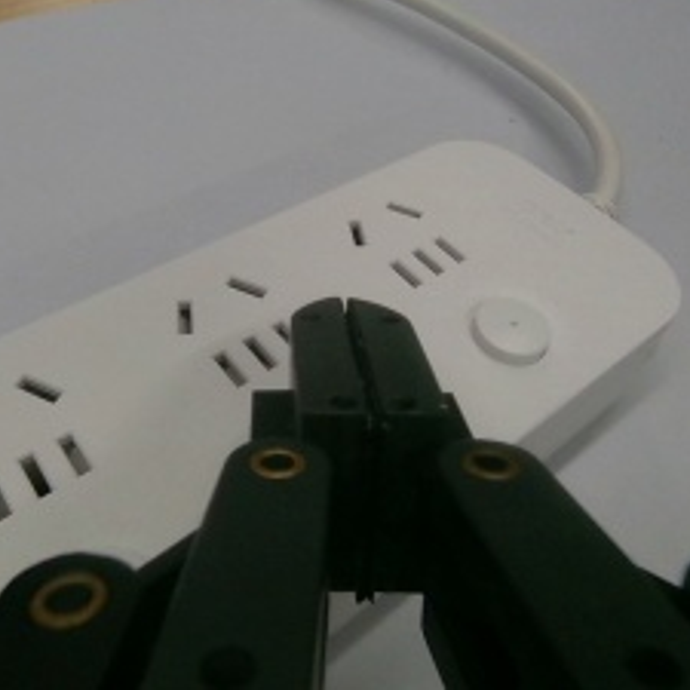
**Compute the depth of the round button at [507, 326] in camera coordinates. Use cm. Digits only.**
12.4

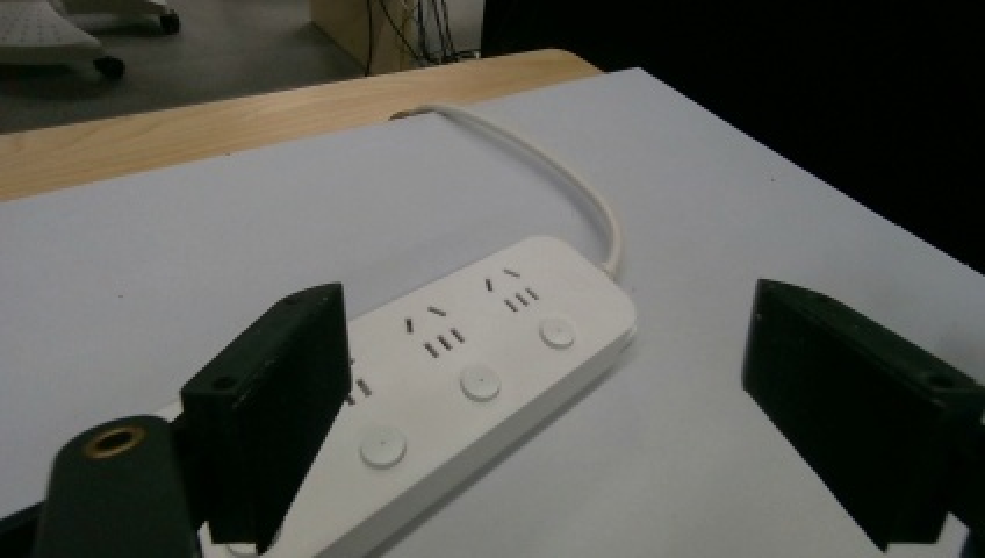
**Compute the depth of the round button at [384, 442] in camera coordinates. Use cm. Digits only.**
16.3

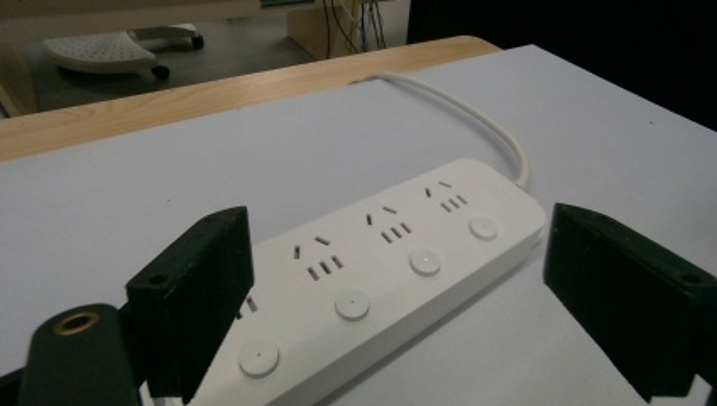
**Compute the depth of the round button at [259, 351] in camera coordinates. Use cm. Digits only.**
13.8

